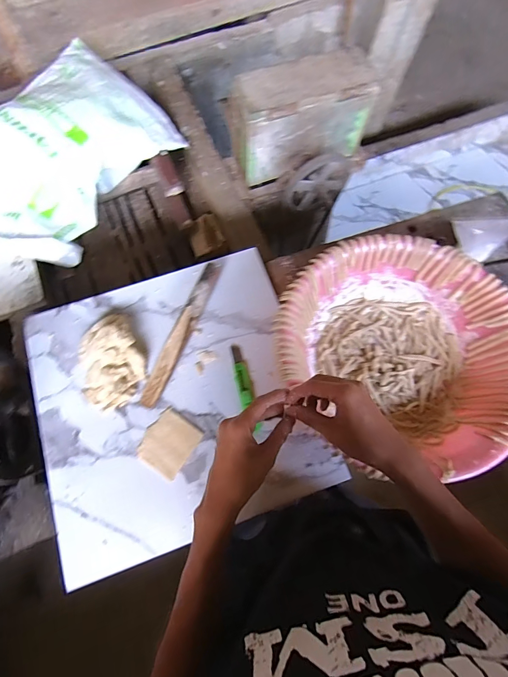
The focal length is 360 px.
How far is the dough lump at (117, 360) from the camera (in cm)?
66.6
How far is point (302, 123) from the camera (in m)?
0.899
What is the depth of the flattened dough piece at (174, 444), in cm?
63.5
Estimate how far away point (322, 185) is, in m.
1.011
